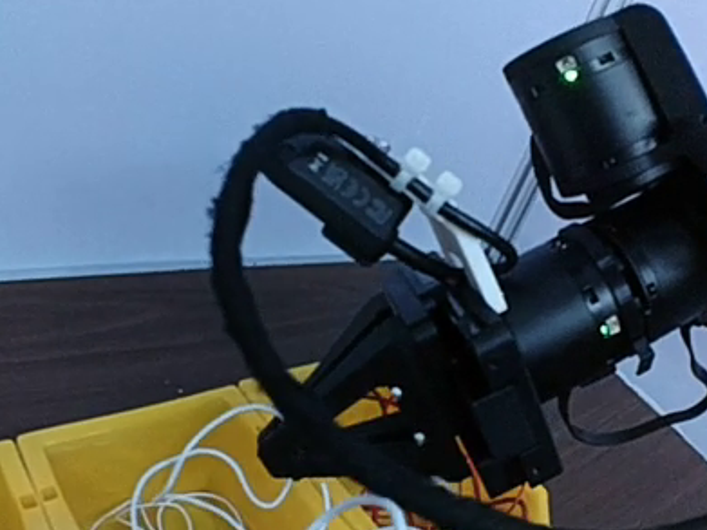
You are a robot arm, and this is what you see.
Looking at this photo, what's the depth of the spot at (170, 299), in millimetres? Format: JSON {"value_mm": 483}
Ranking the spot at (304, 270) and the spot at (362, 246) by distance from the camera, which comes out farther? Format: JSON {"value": "spot at (304, 270)"}
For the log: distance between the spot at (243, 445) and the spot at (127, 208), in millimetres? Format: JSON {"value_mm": 285}
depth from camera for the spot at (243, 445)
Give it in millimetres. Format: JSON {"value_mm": 296}
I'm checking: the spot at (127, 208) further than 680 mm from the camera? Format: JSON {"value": false}
